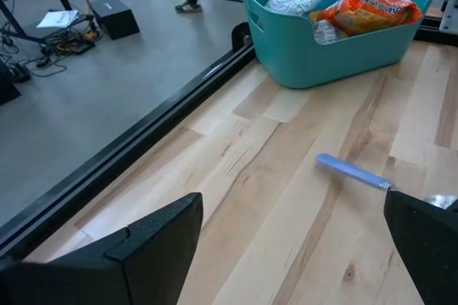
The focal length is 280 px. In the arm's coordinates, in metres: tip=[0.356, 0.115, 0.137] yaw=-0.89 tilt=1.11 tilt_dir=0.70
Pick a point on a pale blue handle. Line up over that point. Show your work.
Pale blue handle: pixel (326, 160)
Going straight down, the gripper lands: below the image
Gap right in the image ≈ 0.048 m
Gap up in the image ≈ 0.149 m
Image right, in the arm's axes = (cos(yaw), sin(yaw)) = (cos(-0.89), sin(-0.89)) = (0.629, -0.777)
Image up, in the arm's axes = (-sin(yaw), cos(yaw)) = (0.777, 0.629)
Move = gap right · image right + gap up · image up = 0.048 · (0.629, -0.777) + 0.149 · (0.777, 0.629) = (0.146, 0.056) m
Goal = tip + move = (0.356, 0.115) + (0.146, 0.056) = (0.502, 0.171) m
Length of the move = √(0.146² + 0.056²) = 0.156 m
Lined up to begin with (within 0.02 m)? 0.156 ≥ 0.02, so no
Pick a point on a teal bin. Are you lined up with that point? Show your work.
Teal bin: pixel (304, 63)
Going straight down, the gripper lands: below the image
Gap right in the image ≈ 0.033 m
Gap up in the image ≈ 0.294 m
Image right, in the arm's axes = (cos(yaw), sin(yaw)) = (cos(-0.89), sin(-0.89)) = (0.629, -0.777)
Image up, in the arm's axes = (-sin(yaw), cos(yaw)) = (0.777, 0.629)
Move = gap right · image right + gap up · image up = 0.033 · (0.629, -0.777) + 0.294 · (0.777, 0.629) = (0.249, 0.159) m
Goal = tip + move = (0.356, 0.115) + (0.249, 0.159) = (0.605, 0.274) m
Length of the move = √(0.249² + 0.159²) = 0.295 m
Lined up (within 0.02 m)? 0.295 ≥ 0.02, so no
